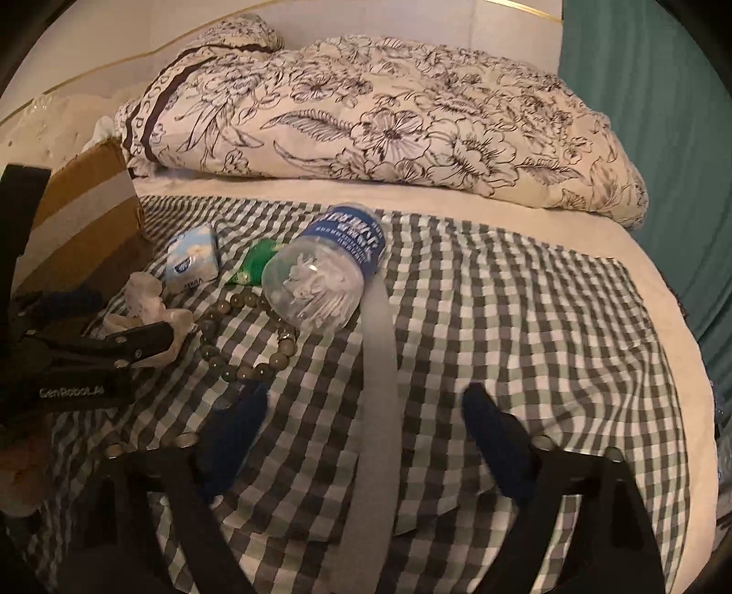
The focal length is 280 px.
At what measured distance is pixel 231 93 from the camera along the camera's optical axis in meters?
0.325

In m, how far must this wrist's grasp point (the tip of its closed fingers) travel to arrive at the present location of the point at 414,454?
0.050

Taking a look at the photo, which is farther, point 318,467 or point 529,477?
point 318,467

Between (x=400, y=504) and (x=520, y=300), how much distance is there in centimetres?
16.9

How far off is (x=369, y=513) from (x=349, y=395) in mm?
71

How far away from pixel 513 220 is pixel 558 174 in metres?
0.128

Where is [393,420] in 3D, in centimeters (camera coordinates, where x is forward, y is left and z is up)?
(14.3, -1.5, -6.1)

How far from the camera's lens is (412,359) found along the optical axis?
179 millimetres

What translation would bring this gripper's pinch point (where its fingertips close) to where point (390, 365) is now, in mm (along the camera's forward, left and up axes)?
(36, -14, 2)

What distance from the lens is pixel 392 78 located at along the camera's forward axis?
351 millimetres

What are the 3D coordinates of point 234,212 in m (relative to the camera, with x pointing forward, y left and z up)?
(0.314, 0.165, 0.119)

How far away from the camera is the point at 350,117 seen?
321mm

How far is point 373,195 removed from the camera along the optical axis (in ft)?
1.134

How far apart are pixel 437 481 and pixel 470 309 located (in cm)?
12.6

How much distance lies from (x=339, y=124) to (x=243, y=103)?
6.74 inches

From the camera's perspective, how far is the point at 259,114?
0.322 metres

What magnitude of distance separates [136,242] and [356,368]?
0.264m

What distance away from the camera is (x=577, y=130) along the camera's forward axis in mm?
309

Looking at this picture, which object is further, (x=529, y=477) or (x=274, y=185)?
(x=274, y=185)

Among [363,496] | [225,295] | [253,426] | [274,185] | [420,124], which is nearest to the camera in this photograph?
[253,426]

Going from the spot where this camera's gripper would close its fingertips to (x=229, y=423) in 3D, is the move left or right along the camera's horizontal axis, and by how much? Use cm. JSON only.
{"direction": "left", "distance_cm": 4.3}

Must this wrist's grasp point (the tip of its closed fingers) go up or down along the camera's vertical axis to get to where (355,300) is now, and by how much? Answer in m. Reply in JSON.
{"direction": "up", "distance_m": 0.040}

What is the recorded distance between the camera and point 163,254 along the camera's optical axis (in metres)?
0.261

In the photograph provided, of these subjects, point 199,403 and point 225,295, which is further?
point 225,295

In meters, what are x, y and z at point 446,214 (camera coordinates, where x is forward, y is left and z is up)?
(0.311, -0.095, 0.109)

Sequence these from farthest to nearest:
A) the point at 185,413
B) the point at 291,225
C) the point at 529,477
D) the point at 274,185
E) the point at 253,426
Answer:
1. the point at 274,185
2. the point at 291,225
3. the point at 185,413
4. the point at 253,426
5. the point at 529,477

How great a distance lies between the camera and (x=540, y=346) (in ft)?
0.565
